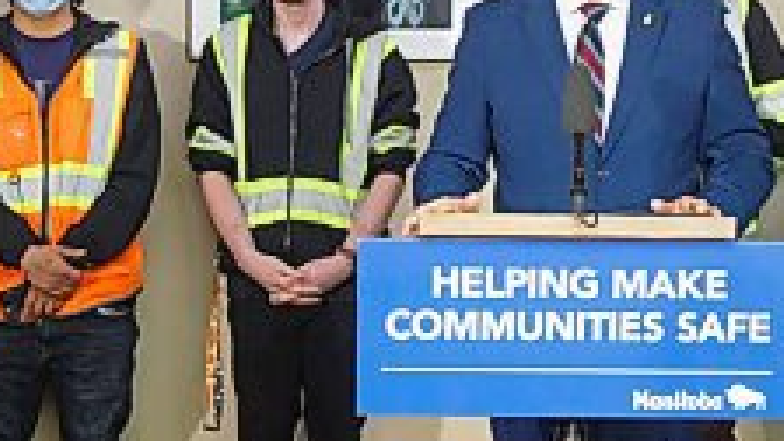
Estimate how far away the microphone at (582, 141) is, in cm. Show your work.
Opposite edges: (582, 64), (582, 218)
Actual span parallel to the image plane ≈ 22.9 cm
Span in pixels = 218 − 64 = 154 px
Focal length ≈ 2570 px
Depth = focal length × actual span ÷ span in pixels = 2570 × 22.9 ÷ 154 = 382.2 cm
